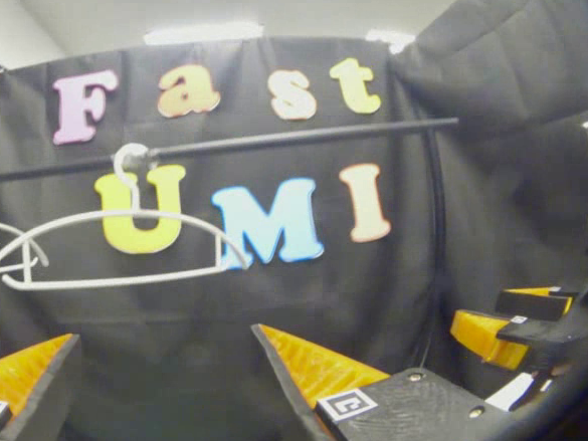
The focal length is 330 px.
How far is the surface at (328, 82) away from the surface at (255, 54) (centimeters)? 31.7 cm.
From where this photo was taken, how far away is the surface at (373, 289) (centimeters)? 116.2 cm.
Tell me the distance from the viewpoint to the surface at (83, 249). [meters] 0.900 m.
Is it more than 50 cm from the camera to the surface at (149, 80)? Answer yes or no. Yes.
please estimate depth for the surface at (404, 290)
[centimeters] 117.9 cm.
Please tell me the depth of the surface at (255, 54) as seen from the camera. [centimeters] 112.6 cm.
